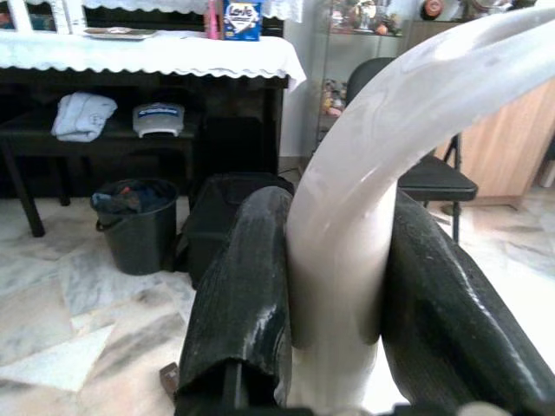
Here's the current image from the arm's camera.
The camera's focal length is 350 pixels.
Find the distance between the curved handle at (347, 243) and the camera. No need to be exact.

6 cm

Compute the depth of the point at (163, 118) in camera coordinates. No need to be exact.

122 cm

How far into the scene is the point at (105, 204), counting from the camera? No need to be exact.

112 cm

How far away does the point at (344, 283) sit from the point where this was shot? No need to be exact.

6 cm

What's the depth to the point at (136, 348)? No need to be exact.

97 cm

